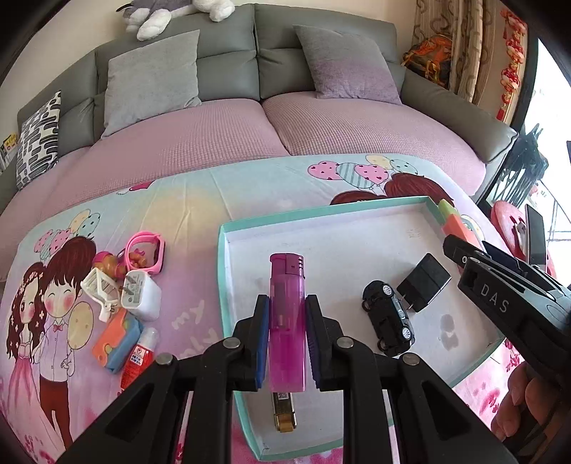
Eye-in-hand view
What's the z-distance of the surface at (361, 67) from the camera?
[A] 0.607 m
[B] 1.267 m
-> [A] 0.607 m
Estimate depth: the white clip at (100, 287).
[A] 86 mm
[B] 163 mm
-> [B] 163 mm
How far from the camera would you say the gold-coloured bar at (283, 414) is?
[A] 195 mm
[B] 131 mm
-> [B] 131 mm
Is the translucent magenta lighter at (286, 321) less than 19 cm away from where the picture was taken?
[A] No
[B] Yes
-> [B] Yes
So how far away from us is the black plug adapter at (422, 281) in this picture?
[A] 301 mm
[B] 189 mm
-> [B] 189 mm
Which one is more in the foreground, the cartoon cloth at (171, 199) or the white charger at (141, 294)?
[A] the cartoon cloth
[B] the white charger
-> [B] the white charger
